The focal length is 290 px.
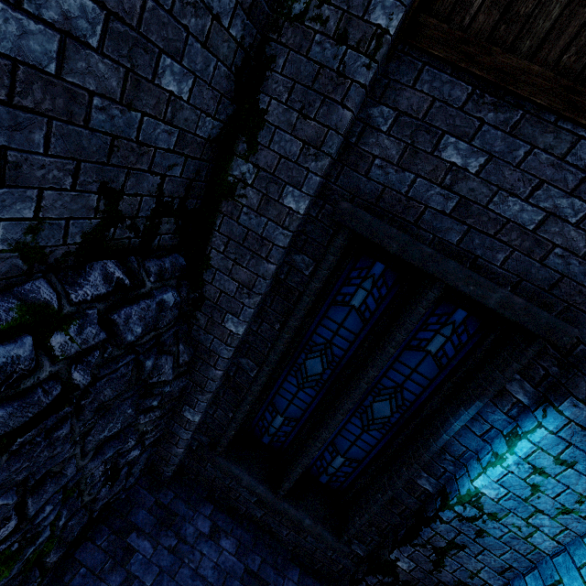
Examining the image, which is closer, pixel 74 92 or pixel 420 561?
pixel 74 92

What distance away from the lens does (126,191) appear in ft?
7.25

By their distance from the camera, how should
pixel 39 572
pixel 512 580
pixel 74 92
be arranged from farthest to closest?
pixel 512 580 → pixel 39 572 → pixel 74 92

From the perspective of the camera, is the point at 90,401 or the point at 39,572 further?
the point at 39,572

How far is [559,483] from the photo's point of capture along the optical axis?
2.70 metres

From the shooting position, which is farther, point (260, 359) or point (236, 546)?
point (236, 546)

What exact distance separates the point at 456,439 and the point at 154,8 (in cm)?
437

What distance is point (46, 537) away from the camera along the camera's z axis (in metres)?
2.61

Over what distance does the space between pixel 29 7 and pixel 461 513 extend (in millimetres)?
4887

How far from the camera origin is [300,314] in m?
3.21

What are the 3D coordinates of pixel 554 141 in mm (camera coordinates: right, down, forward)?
(2061, -1195, 2311)

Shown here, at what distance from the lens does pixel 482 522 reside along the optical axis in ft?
9.91

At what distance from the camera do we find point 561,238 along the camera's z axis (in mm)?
2457

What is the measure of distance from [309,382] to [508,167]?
3.11 m

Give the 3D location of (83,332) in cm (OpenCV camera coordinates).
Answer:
(-152, 29, 213)

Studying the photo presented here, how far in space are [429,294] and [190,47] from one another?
8.94ft

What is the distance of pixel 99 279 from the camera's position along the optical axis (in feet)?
7.52

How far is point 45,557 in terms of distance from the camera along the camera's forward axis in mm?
2824

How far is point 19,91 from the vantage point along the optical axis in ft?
4.45

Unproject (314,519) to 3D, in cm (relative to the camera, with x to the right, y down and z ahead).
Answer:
(29, 306, 396)

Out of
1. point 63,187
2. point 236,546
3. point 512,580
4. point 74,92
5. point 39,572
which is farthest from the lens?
point 236,546

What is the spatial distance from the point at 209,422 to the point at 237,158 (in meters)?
3.44

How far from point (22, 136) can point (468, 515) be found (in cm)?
470
